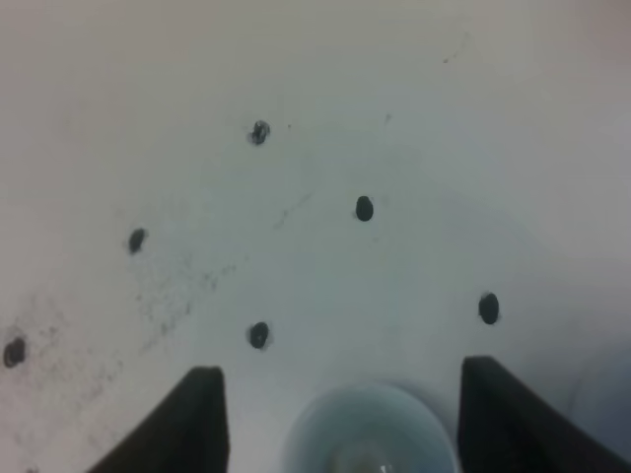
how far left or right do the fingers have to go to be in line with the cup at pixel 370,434 0.6 in right.
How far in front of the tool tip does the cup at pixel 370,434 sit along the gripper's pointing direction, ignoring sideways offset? 3.1 in.
